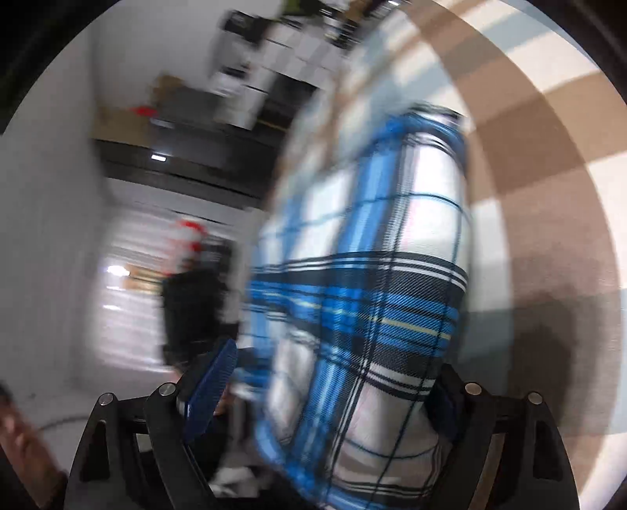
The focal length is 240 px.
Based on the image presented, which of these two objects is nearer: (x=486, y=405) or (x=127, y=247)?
(x=486, y=405)

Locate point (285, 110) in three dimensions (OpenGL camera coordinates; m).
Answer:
(-0.263, 1.214, -1.543)

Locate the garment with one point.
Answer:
(372, 294)

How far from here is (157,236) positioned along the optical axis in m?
2.629

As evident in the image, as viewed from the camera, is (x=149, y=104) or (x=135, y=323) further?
(x=135, y=323)

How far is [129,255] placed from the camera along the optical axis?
243.4 cm

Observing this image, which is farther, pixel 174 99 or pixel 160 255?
pixel 160 255

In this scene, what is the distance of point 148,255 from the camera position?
257.0 cm

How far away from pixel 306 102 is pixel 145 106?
5.184ft

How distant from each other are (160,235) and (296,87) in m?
2.477

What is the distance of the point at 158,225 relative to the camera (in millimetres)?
2635

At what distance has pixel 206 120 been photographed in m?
1.493

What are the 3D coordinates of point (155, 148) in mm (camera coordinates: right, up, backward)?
(-1461, 1077, -1577)

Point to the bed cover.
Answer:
(549, 157)

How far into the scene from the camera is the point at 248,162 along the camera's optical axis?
1846 millimetres

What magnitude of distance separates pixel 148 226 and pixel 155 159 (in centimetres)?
110.5

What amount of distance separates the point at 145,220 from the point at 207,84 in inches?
76.99

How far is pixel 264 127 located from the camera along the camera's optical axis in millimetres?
1613

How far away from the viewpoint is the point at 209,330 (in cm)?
24.7
